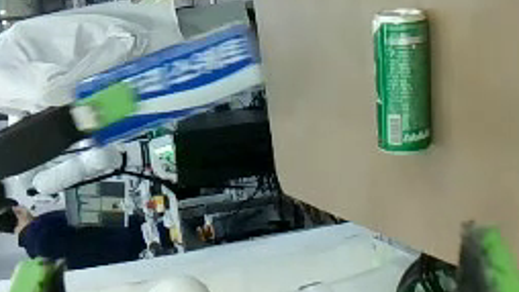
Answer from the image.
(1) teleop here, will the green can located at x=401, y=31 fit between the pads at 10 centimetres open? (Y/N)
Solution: Y
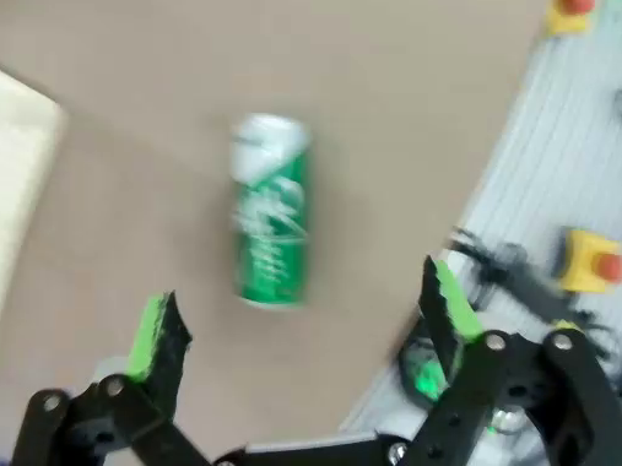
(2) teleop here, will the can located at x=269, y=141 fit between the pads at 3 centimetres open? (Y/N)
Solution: N
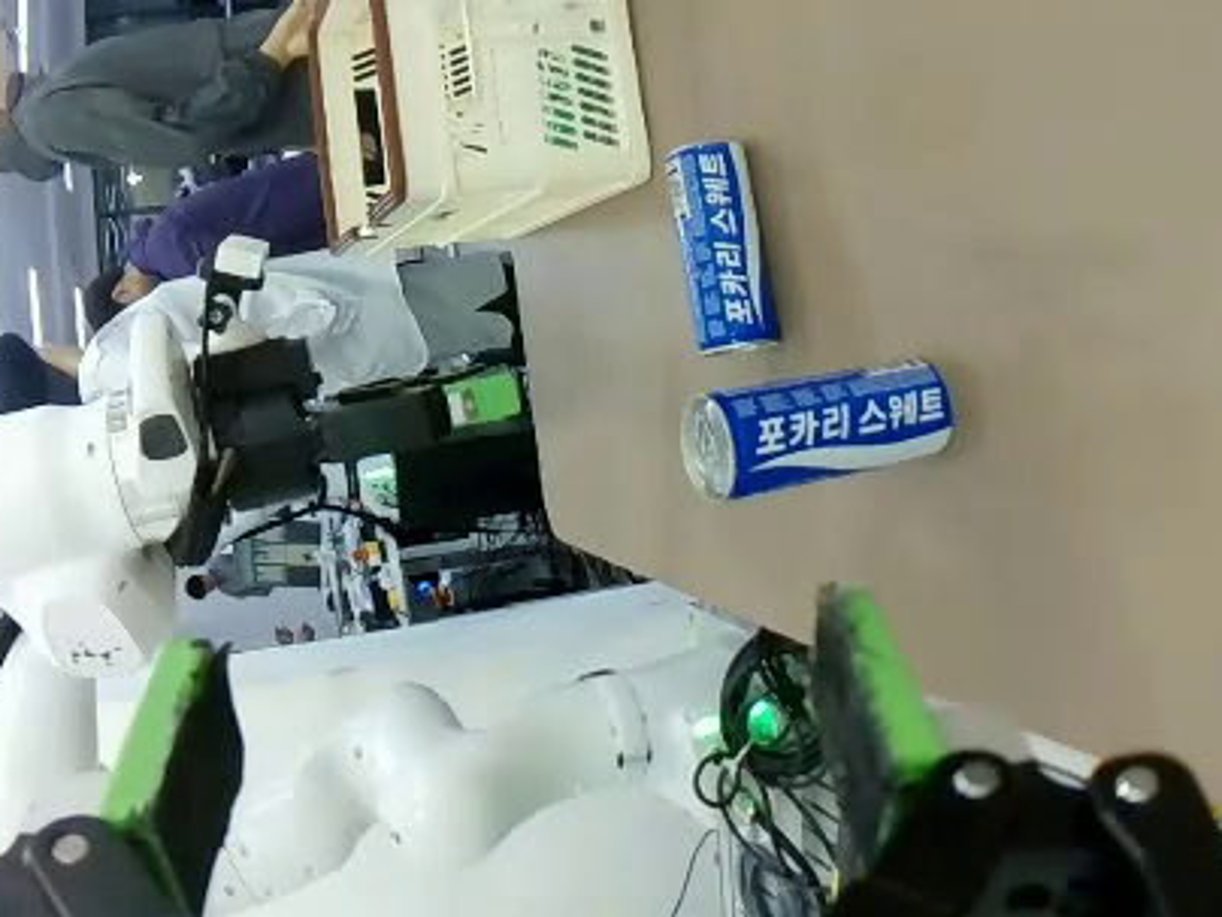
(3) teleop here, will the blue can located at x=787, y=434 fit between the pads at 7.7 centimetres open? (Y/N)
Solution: Y
